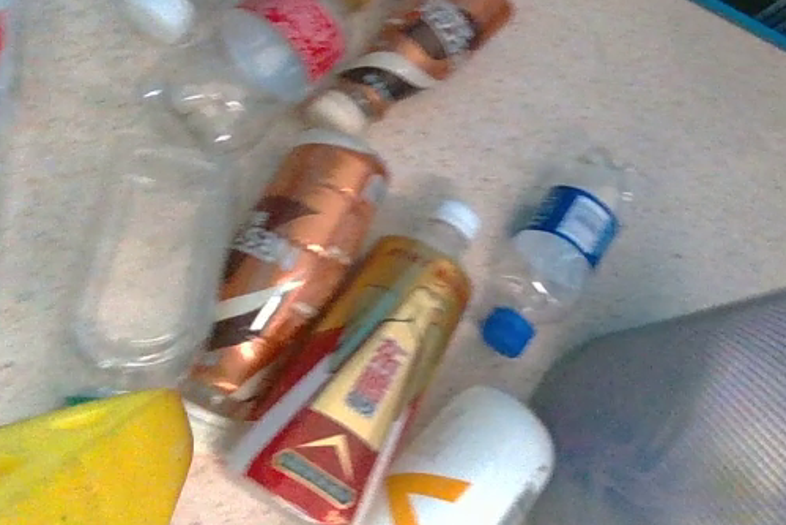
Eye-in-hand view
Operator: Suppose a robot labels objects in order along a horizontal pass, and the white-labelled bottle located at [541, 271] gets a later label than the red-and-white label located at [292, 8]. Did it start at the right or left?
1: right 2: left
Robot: 2
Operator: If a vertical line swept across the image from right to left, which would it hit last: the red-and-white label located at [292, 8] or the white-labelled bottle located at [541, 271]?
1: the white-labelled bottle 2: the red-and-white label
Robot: 2
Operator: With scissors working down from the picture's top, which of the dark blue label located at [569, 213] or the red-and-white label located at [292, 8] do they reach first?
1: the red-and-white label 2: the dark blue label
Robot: 1
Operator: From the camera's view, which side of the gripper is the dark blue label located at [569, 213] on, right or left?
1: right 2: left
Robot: 1
